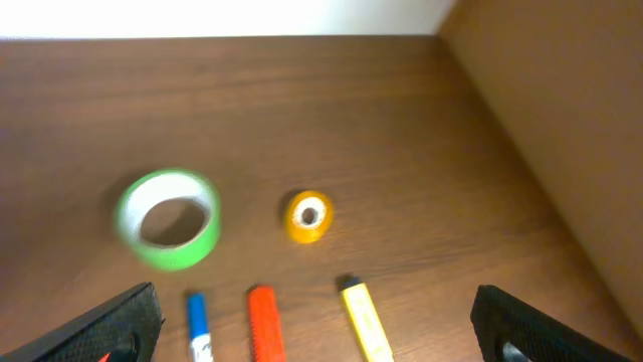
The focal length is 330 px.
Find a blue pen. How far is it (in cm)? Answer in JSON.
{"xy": [199, 333], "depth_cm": 29.5}
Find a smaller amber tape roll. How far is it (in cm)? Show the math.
Location: (308, 212)
Opposite edges: (289, 235), (327, 197)
Size in the image = sqrt((327 - 289)**2 + (235 - 197)**2) = 54 px
Actual size ~ 6.2 cm
Distance from the camera = focal length * actual size / size in the image = 330 * 6.2 / 54 = 37.9 cm
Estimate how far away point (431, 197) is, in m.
0.448
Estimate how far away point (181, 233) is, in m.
0.348
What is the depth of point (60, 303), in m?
0.294
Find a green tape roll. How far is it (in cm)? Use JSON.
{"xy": [171, 184], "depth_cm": 33.9}
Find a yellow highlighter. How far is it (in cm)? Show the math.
Location: (365, 327)
Opposite edges: (354, 326), (377, 316)
Size in the image = sqrt((377 - 354)**2 + (326 - 316)**2) = 25 px
Actual size ~ 2.6 cm
Distance from the camera = focal length * actual size / size in the image = 330 * 2.6 / 25 = 34.3 cm
